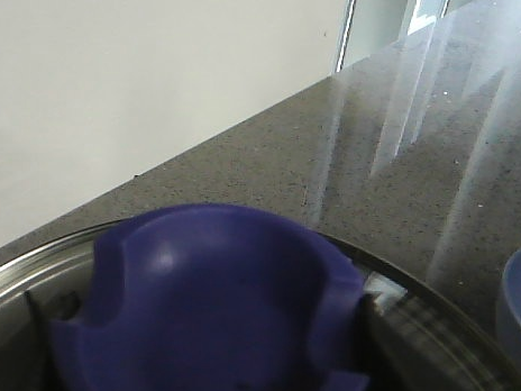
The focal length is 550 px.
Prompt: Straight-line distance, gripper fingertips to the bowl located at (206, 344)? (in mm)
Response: 8 mm, roughly.

